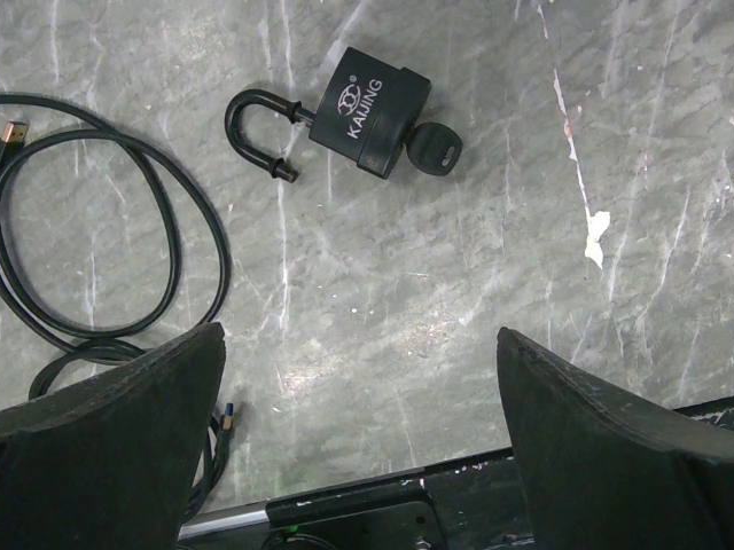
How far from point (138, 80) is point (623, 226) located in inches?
11.69

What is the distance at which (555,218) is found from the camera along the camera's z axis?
285 mm

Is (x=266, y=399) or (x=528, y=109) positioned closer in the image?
(x=528, y=109)

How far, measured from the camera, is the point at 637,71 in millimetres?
262

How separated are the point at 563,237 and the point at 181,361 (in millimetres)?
236

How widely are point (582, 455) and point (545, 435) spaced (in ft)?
0.06

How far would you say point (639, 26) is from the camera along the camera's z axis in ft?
0.84

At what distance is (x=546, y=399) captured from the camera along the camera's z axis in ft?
0.34

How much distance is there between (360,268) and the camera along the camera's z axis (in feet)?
1.00

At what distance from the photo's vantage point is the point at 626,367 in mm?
300

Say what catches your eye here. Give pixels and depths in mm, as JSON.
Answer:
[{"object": "key", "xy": [431, 150], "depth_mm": 265}, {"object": "black padlock", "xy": [371, 111], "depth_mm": 258}]

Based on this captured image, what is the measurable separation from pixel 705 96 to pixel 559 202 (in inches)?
3.66

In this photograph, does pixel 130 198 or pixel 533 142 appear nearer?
pixel 533 142

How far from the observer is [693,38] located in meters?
0.26

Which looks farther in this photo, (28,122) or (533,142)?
(28,122)

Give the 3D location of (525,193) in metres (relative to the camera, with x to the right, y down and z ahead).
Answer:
(0.092, -0.047, 0.284)

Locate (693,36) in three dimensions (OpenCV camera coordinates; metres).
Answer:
(0.172, -0.126, 0.255)

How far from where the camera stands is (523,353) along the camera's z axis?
0.394 ft
